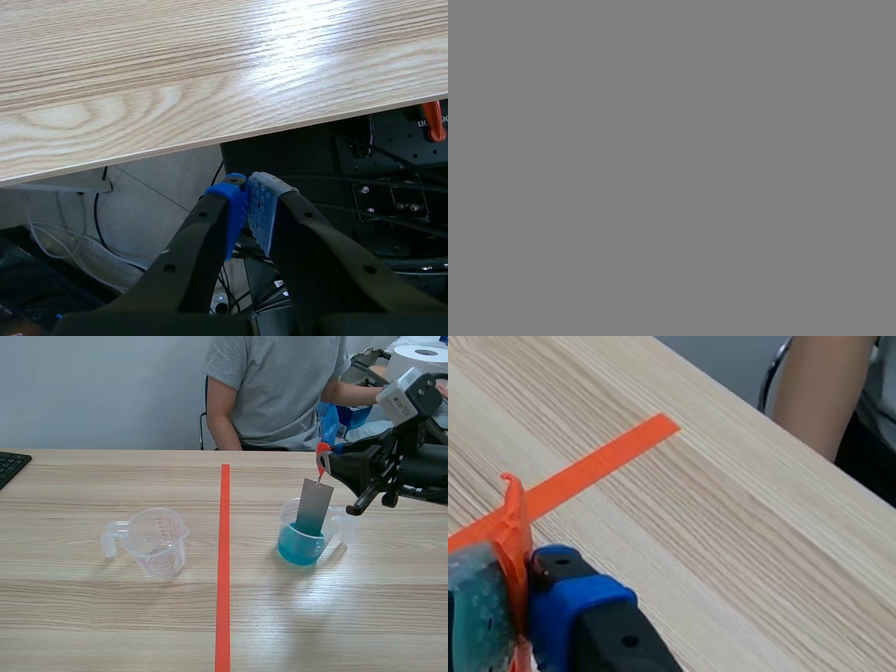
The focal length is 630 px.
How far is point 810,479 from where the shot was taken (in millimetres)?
443

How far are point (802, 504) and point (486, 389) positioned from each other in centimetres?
22.7

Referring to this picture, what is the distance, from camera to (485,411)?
1.349ft

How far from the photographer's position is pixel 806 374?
2.204ft

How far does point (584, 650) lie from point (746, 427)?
382 millimetres

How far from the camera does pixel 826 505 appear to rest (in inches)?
16.94

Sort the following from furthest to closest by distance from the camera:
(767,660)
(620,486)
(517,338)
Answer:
1. (517,338)
2. (620,486)
3. (767,660)

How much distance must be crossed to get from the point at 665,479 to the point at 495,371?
148 millimetres

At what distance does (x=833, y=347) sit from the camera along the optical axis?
2.199ft

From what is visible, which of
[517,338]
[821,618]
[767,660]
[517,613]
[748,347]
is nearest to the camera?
[517,613]

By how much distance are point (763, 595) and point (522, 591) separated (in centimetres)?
26.4

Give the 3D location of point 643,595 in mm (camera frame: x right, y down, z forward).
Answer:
(-16, 51, 348)

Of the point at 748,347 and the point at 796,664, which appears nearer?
the point at 796,664

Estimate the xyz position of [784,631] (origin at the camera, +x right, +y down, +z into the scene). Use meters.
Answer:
(0.062, 0.071, 0.356)

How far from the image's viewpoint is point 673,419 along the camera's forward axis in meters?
0.451

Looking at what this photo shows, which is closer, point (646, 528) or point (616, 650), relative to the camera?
point (616, 650)

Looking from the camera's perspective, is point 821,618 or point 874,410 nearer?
point 821,618

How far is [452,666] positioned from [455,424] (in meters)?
0.329

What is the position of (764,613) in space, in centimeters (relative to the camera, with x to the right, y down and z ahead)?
(5.1, 6.3, 36.0)

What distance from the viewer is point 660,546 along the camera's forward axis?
373mm

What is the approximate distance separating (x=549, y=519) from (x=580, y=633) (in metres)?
0.276

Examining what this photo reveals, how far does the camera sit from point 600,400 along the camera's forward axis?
17.55 inches

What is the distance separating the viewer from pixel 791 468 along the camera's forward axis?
0.446m
